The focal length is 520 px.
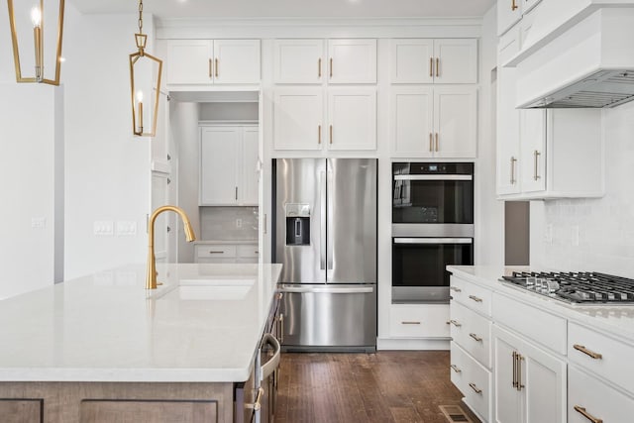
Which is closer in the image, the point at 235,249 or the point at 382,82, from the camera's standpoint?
the point at 382,82

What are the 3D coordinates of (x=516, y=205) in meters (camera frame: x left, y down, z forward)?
(-1.70, -0.05, 4.44)

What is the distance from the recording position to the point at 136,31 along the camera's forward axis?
4480 mm

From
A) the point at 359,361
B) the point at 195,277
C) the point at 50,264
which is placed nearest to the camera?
the point at 195,277

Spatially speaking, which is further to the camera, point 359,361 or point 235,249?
point 235,249

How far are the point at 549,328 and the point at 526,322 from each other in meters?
0.21

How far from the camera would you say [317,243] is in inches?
177

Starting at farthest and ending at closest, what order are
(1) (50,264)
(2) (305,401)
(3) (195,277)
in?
(1) (50,264)
(2) (305,401)
(3) (195,277)

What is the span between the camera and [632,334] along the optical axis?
4.88 feet

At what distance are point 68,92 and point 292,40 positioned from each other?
198cm

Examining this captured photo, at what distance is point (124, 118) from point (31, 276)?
2.55 m

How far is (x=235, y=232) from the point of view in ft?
21.6

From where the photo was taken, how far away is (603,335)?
165cm

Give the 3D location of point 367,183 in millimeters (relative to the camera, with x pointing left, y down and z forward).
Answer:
(-433, -240, 4520)

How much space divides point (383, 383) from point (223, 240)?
3365 mm

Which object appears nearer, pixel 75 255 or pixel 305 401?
pixel 305 401

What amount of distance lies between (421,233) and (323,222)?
870mm

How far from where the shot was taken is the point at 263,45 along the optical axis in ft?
15.1

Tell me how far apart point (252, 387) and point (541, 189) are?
6.27 feet

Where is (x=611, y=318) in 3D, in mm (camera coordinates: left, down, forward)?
(-934, 339, 1653)

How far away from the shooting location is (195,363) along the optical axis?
116cm

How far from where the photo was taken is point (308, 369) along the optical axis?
4.05m

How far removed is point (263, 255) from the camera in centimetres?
455
